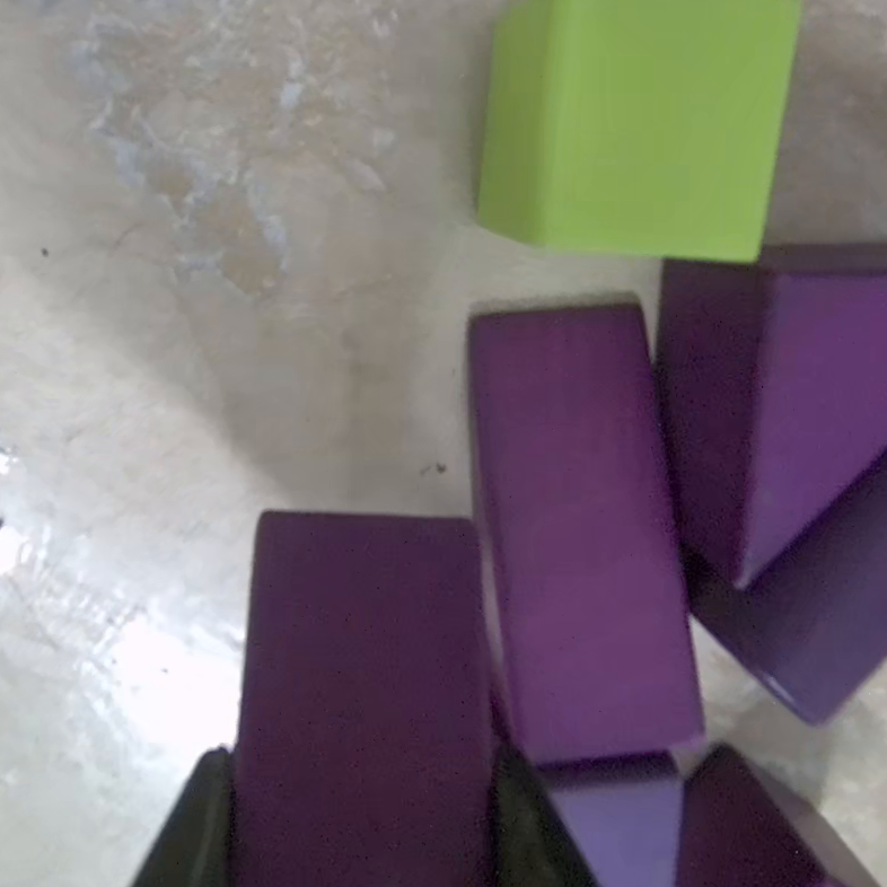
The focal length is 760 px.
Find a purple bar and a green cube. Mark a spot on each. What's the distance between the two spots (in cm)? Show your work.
Purple bar: pixel (359, 863), depth ≈ 8.2 cm
Green cube: pixel (638, 69), depth ≈ 8.8 cm
Difference across the image ≈ 8.8 cm
Depth difference = 8.8 - 8.2 = 0.6 cm
Straight-line distance = √(difference across the image² + depth difference²) = √(8.8² + 0.6²) = 8.8 cm
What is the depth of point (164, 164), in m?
0.11
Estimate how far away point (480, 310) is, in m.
0.12
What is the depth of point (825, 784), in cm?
15.1
